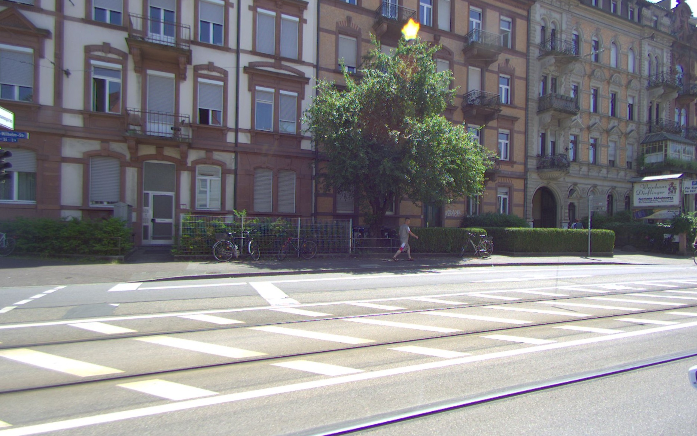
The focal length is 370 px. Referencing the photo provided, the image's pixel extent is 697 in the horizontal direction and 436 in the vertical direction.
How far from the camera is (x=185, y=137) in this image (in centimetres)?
1560

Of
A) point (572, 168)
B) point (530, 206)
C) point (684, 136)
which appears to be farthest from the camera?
point (684, 136)

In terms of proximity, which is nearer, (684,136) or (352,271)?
(352,271)

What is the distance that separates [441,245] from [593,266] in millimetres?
5571

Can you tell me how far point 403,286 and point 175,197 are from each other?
12.1 m

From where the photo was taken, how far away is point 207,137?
1697 cm

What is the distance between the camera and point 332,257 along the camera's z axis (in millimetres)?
13907

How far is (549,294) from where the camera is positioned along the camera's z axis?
779cm

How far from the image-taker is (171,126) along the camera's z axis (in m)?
15.6

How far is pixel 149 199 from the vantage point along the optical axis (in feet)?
53.3

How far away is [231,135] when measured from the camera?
1741cm

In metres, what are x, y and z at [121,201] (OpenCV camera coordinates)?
(-9.61, -0.68, 15.65)

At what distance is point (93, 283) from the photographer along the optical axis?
9069mm

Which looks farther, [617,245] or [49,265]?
[617,245]

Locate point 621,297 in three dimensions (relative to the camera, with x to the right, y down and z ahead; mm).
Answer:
(5807, 1620, 7811)

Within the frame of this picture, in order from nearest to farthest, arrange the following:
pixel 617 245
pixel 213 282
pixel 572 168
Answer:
pixel 213 282, pixel 617 245, pixel 572 168

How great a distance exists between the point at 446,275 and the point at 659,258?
1379 cm

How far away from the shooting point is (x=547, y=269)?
476 inches

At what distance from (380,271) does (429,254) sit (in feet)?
16.9

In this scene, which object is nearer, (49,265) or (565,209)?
(49,265)

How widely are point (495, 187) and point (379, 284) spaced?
18.1 m

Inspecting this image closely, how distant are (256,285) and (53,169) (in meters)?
11.8

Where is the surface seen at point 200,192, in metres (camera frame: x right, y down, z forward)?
(-6.86, -1.15, 17.12)
